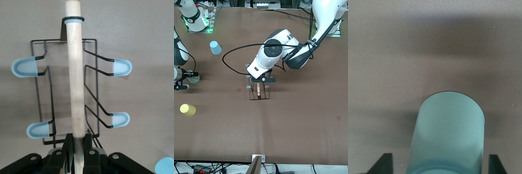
**how about the spot at column 501, row 47, is it farther than 0.2 m from the camera**
no

**quick q: the spot at column 410, row 165 under 0.2 m from the cam?**
yes

**Could you estimate how far the cup at column 448, row 131 is from the camera?**
0.135 m

**How far into the scene is the spot at column 402, row 95, counting from the camera?**
0.191 m

**Can you tell how far the spot at column 445, row 22 is from the camera?**
0.153 m

**Find the real distance, not the image one, between the spot at column 480, row 68 and the cup at column 448, row 131.**
0.068 m

**Need depth of the spot at column 480, row 68 from the camera.**
0.164 m

